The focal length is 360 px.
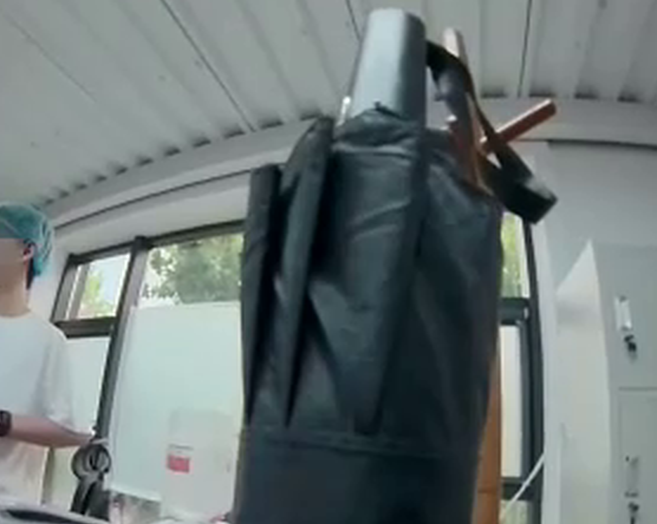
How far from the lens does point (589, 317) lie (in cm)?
92.8

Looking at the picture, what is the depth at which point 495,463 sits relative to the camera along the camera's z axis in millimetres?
200

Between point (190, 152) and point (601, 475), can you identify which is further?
point (190, 152)

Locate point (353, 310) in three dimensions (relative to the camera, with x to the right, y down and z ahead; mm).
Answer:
(5, 9, 68)

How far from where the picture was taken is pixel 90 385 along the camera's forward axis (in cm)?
230.0

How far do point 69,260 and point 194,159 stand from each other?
1.783 metres

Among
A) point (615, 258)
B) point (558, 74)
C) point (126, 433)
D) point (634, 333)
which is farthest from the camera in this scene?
point (126, 433)

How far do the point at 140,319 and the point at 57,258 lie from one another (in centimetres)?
131.0

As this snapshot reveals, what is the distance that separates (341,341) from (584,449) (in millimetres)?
1218

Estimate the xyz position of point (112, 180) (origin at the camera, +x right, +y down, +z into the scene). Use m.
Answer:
(-1.606, -0.670, 2.543)

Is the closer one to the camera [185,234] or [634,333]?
[634,333]

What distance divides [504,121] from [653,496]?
5.644 ft

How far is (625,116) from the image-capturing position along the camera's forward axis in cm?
156.3

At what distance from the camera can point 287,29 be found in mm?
1607

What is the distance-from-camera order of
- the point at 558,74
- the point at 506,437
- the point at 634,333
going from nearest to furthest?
the point at 634,333 < the point at 506,437 < the point at 558,74

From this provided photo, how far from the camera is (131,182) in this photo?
242.2cm

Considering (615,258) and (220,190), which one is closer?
(615,258)

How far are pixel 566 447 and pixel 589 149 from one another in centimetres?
151.3

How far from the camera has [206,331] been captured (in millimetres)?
2118

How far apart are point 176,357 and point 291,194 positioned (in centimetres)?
232.5

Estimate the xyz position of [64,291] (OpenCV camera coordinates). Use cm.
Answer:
(-234.2, 15.1, 282.3)

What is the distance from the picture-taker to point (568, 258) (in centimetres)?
139.9

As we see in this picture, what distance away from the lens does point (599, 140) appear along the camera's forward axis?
1624mm
